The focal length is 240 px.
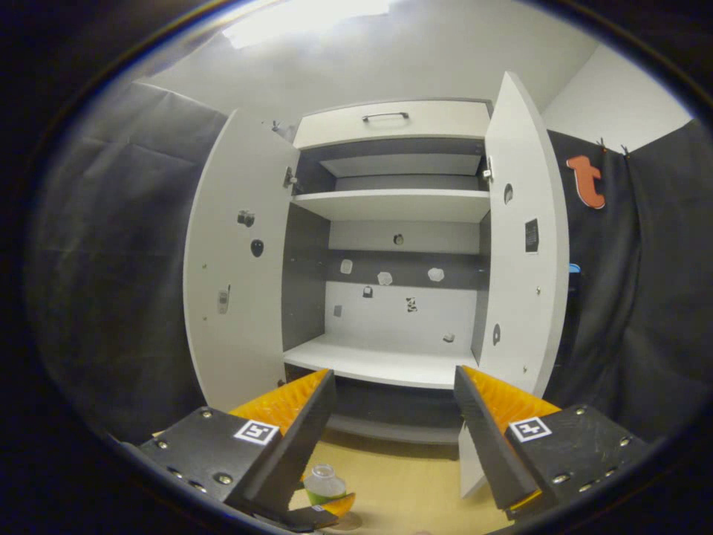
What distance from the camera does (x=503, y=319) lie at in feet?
0.97

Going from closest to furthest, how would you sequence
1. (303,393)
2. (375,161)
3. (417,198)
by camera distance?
(303,393) < (417,198) < (375,161)

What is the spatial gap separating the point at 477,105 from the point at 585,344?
1022 millimetres

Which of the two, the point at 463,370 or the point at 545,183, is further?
the point at 545,183

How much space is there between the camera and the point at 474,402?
0.307 ft

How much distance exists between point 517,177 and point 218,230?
18.00 inches

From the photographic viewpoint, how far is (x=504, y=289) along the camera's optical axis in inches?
12.07

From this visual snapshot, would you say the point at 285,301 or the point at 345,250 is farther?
the point at 345,250

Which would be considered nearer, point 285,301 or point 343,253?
point 285,301

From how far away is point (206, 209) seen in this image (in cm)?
31.6

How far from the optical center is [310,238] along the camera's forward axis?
0.68 metres

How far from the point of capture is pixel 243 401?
1.238ft

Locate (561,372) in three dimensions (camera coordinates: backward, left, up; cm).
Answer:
(-59.0, -79.4, -48.1)

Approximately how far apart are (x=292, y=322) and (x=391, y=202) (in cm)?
42.4

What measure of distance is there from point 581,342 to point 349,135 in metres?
1.13

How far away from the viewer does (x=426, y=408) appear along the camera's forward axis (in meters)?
0.59

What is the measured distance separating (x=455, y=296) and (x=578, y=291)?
0.52 meters

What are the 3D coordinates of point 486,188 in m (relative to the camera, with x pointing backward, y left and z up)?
(-0.443, -0.281, 0.204)

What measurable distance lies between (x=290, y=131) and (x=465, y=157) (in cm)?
84.6

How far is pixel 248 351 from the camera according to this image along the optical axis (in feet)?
1.38

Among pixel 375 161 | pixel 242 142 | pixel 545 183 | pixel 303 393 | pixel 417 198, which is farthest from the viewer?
pixel 375 161

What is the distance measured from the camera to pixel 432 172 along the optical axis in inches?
26.11

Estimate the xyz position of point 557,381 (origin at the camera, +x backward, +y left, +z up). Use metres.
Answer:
(-0.593, -0.785, -0.530)
